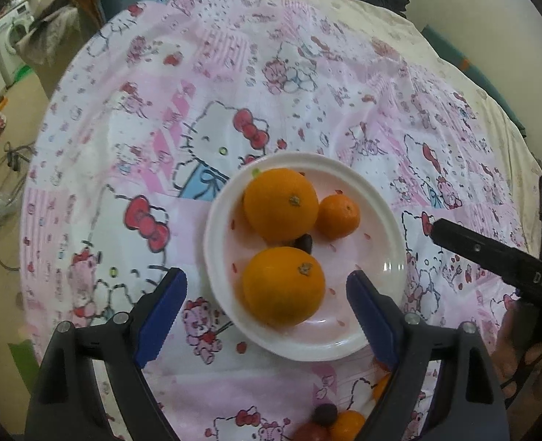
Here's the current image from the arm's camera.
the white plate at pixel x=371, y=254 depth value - 22.4 centimetres
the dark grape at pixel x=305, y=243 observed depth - 19.5 centimetres
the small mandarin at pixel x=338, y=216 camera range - 20.0 centimetres
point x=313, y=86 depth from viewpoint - 28.3 centimetres
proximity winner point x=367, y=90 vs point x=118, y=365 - point x=118, y=365
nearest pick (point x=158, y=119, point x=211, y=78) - point x=158, y=119
